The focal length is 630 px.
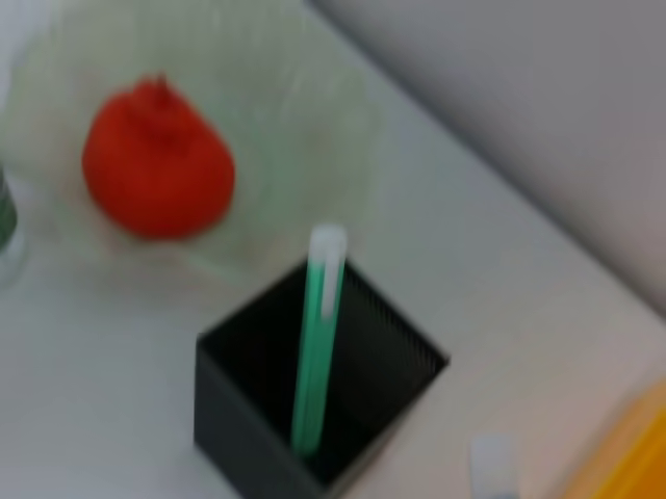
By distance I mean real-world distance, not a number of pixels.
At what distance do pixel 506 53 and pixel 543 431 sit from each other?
246mm

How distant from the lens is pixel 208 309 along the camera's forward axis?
0.362m

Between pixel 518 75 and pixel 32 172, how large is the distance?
308 mm

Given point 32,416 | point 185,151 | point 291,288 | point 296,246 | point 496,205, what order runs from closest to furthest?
1. point 291,288
2. point 32,416
3. point 185,151
4. point 296,246
5. point 496,205

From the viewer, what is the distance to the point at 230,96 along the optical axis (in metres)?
0.444

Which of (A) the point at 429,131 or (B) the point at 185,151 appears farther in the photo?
(A) the point at 429,131

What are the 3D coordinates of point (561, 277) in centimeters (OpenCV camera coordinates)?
(14.8, 1.7, 42.4)

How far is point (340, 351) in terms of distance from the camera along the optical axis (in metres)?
0.306

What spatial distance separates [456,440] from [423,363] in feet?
0.359

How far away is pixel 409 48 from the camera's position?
0.488 meters

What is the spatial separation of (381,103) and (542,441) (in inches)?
10.44

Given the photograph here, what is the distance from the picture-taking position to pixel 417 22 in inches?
18.49

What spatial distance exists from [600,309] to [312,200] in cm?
20.2

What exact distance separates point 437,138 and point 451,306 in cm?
14.2

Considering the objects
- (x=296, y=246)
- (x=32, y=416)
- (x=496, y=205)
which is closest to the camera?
(x=32, y=416)

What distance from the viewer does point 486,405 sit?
0.362 meters

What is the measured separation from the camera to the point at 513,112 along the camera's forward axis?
44.8cm

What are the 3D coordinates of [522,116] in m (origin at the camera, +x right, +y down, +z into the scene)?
(0.128, -0.094, 0.443)

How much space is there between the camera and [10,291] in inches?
13.60

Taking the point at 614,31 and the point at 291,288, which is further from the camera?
the point at 614,31

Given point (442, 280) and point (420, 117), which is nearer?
point (442, 280)

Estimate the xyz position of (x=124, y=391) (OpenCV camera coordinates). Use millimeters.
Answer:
(-111, 72, 328)

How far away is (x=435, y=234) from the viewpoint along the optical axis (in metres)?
0.424
